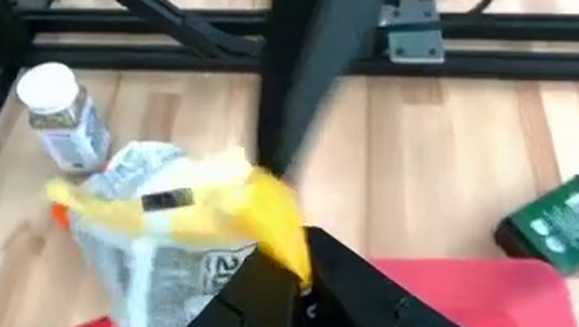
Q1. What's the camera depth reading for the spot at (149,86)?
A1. 55.9cm

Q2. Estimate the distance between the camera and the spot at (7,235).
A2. 46.5cm

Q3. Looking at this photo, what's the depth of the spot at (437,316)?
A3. 7.1cm

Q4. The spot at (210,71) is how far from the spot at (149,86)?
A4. 6.4cm

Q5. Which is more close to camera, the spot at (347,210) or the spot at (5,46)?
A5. the spot at (347,210)

